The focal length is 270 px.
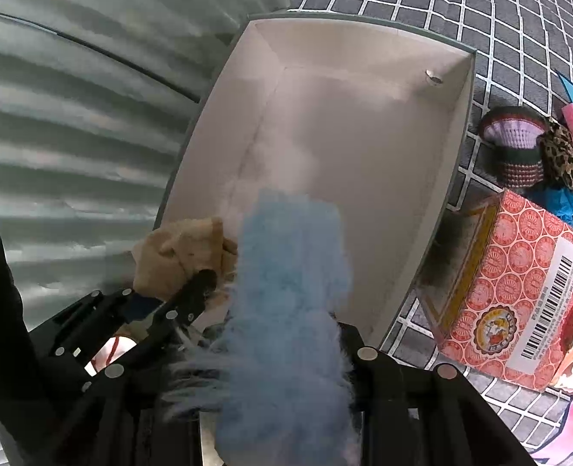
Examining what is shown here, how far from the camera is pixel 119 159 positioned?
0.62 m

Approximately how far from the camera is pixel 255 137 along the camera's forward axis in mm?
241

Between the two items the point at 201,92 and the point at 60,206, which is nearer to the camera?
the point at 60,206

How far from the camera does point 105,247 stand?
0.69 metres

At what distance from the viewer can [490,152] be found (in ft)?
0.60

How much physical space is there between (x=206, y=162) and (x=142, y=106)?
0.61 meters

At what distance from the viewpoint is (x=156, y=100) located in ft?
2.08

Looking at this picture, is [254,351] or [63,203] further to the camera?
[63,203]

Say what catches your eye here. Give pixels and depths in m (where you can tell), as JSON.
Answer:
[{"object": "cloth", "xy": [179, 255], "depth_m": 0.133}, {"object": "box", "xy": [227, 112], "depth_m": 0.193}, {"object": "red patterned carton", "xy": [515, 294]}]

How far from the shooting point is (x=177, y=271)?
0.13m

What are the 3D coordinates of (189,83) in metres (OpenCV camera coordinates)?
(-0.301, -0.472, 0.701)

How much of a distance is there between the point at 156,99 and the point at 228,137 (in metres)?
0.62

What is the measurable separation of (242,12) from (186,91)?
1.240 feet

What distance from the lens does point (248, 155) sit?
0.799 ft

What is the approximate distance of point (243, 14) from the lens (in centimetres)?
70.4

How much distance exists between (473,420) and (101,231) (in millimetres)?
868

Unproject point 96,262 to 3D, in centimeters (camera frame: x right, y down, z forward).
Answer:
(-59.3, 9.1, 67.6)

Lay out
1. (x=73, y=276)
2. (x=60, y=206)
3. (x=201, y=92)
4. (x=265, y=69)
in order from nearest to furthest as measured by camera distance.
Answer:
(x=265, y=69)
(x=60, y=206)
(x=73, y=276)
(x=201, y=92)
